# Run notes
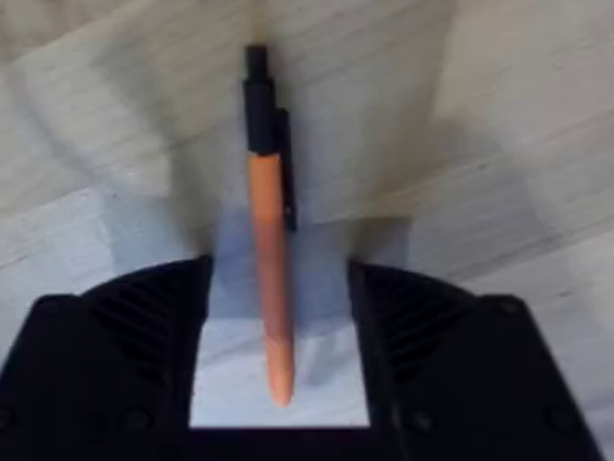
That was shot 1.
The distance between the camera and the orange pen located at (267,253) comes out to 8in.
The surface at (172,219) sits 8in from the camera.
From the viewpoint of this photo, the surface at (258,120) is 7in away.
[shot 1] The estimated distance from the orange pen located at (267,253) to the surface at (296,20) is 3in.
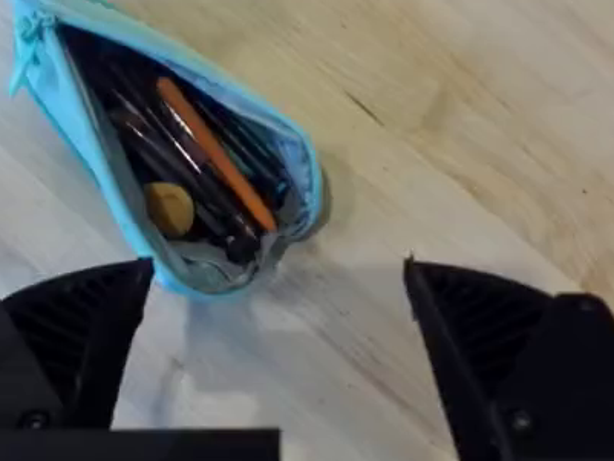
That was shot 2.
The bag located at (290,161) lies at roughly 13in from the camera.
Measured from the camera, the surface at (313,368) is 15in away.
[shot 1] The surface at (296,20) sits 7in from the camera.
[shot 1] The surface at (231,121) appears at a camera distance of 7in.
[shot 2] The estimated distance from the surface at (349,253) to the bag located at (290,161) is 3in.
